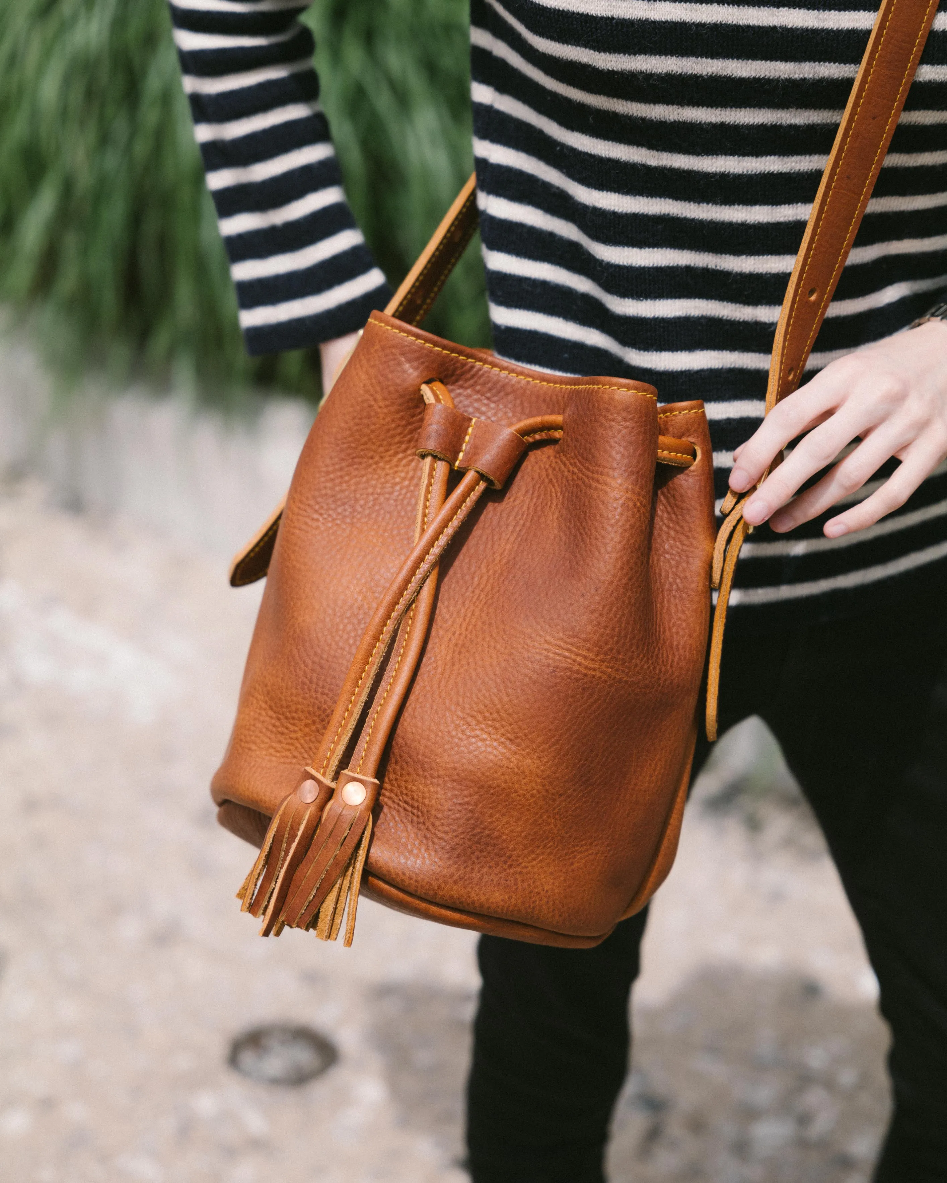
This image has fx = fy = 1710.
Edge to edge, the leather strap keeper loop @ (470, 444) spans 0.9 inches.
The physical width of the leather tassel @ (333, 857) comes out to 0.9 inches.
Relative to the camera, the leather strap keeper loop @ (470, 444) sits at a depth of 27.9 inches.
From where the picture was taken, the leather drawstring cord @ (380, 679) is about 27.6 inches away.
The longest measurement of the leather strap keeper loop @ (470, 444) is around 1.7 inches.
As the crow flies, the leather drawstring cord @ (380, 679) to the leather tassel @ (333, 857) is 2.9 inches.
